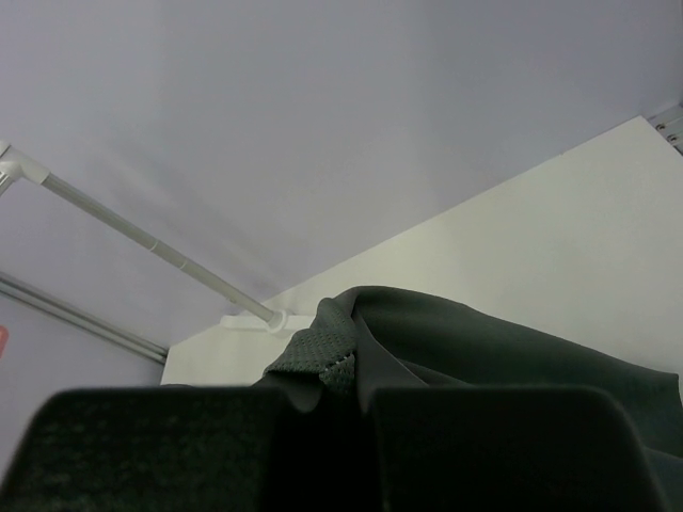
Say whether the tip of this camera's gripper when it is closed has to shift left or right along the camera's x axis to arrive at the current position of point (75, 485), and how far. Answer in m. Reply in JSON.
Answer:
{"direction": "left", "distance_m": 0.018}

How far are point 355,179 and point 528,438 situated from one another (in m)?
0.680

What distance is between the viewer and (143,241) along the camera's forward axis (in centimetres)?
62.9

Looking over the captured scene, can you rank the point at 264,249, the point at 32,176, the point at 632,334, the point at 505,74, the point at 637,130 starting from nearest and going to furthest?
the point at 632,334 → the point at 32,176 → the point at 505,74 → the point at 637,130 → the point at 264,249

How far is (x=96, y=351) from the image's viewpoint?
941 millimetres

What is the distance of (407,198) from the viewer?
73.1 cm

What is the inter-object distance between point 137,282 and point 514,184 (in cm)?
75.6

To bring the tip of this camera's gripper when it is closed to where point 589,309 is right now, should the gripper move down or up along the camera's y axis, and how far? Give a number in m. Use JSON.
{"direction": "down", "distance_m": 0.043}

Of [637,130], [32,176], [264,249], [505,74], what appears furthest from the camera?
[264,249]

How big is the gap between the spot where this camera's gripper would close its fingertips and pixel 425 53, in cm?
50.6

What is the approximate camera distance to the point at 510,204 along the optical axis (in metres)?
0.680

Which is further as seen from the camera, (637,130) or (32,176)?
(637,130)

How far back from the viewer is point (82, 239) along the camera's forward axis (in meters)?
0.765

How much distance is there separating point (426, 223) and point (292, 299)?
31.8cm

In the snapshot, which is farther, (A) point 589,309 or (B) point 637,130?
(B) point 637,130

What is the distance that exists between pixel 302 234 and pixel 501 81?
412mm

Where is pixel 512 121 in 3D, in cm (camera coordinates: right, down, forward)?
(25.2, -21.1, 62.8)

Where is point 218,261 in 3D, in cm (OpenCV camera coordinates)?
(-25.3, 0.3, 83.0)

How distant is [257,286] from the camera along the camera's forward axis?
891 millimetres

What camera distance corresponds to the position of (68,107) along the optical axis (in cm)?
57.9

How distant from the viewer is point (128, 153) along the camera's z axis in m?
0.637

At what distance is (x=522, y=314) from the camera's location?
56.8 centimetres

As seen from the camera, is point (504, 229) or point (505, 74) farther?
point (504, 229)

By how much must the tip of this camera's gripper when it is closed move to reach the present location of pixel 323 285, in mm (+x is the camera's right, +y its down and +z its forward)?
(-42, 30, 694)

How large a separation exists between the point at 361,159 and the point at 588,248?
0.353 metres

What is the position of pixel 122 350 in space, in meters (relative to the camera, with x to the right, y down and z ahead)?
(-0.536, 0.216, 0.994)

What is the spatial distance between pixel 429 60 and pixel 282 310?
52.0cm
